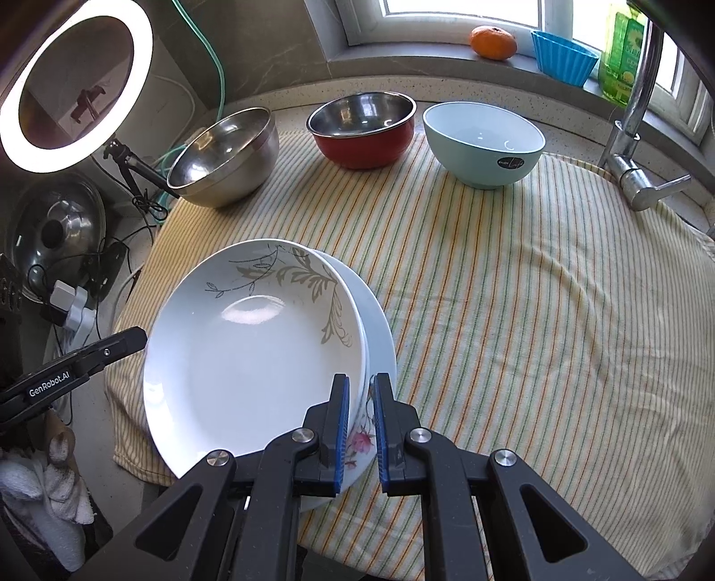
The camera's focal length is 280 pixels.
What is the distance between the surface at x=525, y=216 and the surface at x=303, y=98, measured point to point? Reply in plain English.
About 46.2 cm apart.
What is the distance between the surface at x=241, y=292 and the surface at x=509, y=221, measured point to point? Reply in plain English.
About 22.7 cm apart.
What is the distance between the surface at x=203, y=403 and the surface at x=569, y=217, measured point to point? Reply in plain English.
About 35.0 cm apart.
